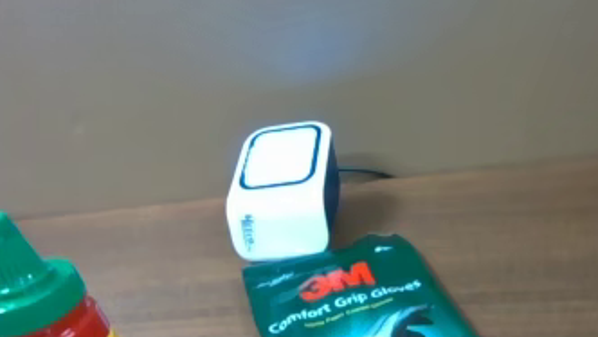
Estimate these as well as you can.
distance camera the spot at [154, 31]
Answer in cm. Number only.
63.5
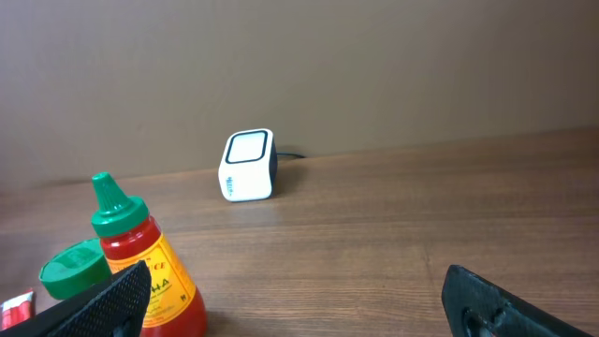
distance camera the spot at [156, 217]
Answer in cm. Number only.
52.9
